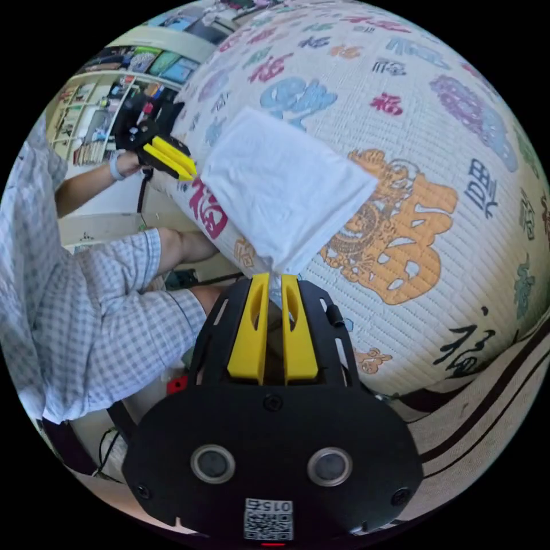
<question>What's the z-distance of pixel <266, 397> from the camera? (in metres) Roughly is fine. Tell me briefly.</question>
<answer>Looking through the camera, pixel <266, 397> is about 0.05 meters away.</answer>
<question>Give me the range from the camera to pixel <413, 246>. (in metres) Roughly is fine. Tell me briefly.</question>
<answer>Pixel <413, 246> appears at a camera distance of 0.13 meters.</answer>
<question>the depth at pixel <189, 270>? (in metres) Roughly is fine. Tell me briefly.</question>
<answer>Measured from the camera, pixel <189, 270> is 1.14 meters away.</answer>
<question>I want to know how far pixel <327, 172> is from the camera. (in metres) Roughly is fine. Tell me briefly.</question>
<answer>Pixel <327, 172> has a depth from the camera of 0.15 meters.</answer>
